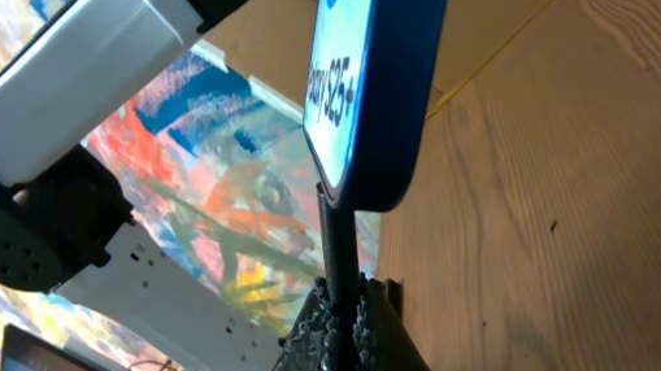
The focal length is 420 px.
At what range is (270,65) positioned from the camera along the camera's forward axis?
2.701 ft

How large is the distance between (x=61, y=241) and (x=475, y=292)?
39.4cm

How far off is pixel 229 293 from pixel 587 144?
1.163m

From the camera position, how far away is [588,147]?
0.430 metres

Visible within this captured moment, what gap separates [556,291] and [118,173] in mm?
1040

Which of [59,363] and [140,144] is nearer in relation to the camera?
[140,144]

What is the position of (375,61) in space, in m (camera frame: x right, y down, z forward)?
(0.005, -0.014, 0.046)

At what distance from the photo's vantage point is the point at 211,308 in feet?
1.195

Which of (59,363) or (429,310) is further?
(59,363)

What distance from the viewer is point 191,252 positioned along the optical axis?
1249 mm

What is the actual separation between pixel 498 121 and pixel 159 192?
2.851 ft

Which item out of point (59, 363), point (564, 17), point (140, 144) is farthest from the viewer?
point (59, 363)

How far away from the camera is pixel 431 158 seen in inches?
28.90

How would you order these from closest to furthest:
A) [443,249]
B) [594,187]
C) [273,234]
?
[594,187]
[443,249]
[273,234]

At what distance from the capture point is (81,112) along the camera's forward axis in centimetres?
24.7

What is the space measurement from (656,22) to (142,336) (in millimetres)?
586

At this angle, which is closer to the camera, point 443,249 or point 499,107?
point 443,249

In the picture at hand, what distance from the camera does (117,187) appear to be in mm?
338

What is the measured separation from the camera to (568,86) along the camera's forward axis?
0.510 meters

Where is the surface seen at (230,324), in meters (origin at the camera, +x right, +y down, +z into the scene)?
(-0.086, 0.120, 0.371)

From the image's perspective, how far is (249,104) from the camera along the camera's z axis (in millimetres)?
904

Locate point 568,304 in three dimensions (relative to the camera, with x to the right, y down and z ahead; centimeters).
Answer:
(20.3, 10.1, 36.0)

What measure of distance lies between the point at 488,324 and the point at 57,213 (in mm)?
391
